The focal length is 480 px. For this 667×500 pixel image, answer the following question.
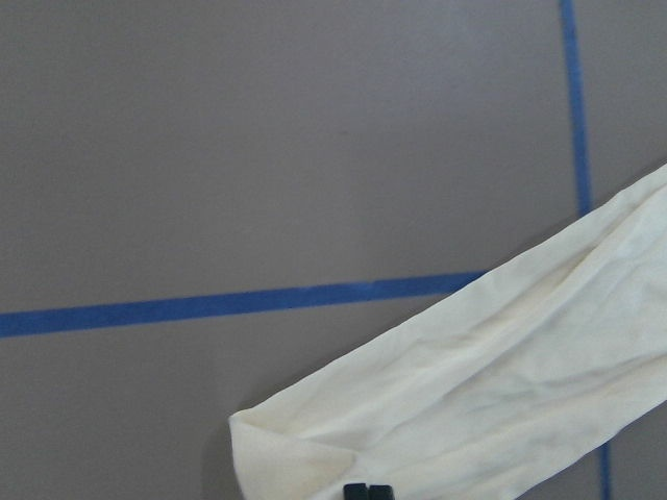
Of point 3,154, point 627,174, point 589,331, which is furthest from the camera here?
point 627,174

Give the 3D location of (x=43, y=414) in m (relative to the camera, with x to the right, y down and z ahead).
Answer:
(-0.117, 0.065, 0.194)

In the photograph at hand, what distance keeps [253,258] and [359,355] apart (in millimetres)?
64

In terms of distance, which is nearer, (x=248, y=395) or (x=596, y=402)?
(x=248, y=395)

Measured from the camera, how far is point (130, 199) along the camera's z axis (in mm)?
208

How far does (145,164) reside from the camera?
210mm

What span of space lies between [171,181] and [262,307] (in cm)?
6.8

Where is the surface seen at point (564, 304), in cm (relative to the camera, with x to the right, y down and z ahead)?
(11.5, 2.6, 24.3)

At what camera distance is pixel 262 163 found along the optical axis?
0.729ft

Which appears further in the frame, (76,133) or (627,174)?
(627,174)

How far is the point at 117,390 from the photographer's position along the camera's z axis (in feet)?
0.658

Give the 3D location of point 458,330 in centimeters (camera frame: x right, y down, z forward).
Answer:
(6.0, 3.7, 23.4)

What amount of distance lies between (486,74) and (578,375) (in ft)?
0.529

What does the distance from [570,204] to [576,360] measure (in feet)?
0.269

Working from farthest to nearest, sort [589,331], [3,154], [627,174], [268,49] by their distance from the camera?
[627,174] → [589,331] → [268,49] → [3,154]

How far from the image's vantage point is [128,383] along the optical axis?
202mm

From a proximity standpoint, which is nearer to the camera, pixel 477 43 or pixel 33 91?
pixel 33 91

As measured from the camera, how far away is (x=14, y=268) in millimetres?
195

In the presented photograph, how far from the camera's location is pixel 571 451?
239 millimetres

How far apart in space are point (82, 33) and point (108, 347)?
135mm

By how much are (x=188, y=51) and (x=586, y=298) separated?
0.228 m

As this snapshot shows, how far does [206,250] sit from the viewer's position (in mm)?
213

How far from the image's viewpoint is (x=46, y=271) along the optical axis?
0.198 meters
